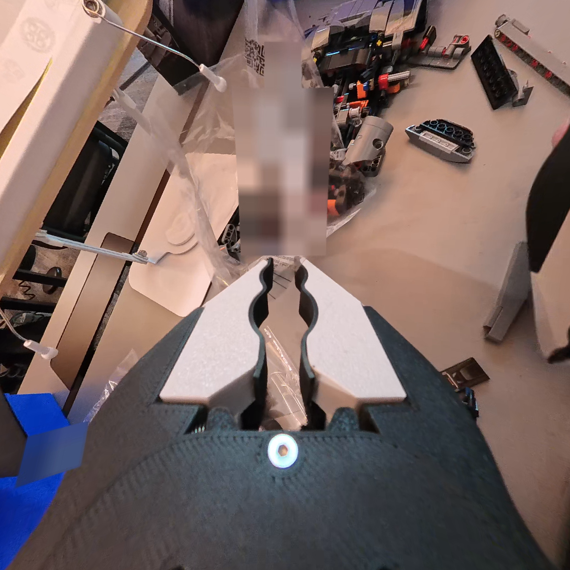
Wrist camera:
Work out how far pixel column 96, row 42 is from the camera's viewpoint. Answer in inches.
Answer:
6.6 inches
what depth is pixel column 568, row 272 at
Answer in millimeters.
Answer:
107 millimeters
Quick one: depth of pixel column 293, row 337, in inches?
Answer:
9.2 inches
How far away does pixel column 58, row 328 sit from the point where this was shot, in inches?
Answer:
17.1 inches
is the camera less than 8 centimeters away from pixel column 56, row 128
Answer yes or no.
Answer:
No
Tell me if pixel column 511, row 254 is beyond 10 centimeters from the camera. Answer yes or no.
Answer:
Yes
